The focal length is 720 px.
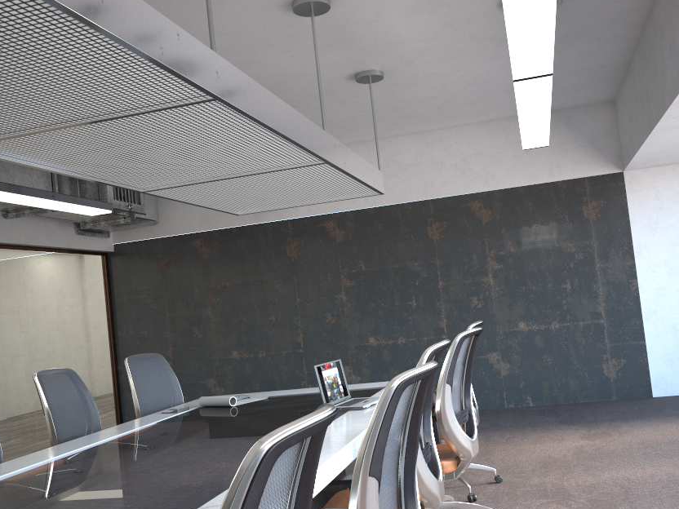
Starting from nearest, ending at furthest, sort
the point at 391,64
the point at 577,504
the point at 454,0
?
the point at 577,504
the point at 454,0
the point at 391,64

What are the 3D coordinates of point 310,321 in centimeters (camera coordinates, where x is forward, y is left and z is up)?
(899, 36, -84)

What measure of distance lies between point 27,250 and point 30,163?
4.81 metres

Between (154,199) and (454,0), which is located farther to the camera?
(154,199)

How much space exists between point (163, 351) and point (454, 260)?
3.97 metres

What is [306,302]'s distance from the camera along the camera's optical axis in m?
9.01

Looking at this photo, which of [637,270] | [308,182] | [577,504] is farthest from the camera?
[637,270]

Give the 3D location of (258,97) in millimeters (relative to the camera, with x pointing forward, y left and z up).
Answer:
(3523, 391, 758)

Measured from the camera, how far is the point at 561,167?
8.25m

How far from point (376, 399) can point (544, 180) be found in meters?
4.73

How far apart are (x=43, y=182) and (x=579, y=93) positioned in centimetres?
552

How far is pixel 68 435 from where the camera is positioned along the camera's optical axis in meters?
4.74

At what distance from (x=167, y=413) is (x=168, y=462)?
6.28 ft

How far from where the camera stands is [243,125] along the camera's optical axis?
363 cm

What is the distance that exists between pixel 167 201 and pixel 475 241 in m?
4.04

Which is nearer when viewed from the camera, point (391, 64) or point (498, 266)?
point (391, 64)

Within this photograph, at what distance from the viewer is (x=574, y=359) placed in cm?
812

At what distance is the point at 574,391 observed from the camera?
8.10m

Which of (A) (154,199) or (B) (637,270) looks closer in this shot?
(B) (637,270)

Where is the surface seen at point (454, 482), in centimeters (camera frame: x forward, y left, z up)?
(524, -84, -167)

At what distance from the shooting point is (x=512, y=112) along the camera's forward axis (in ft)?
26.8

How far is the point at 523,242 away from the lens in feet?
27.3

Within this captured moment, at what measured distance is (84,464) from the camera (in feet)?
11.5
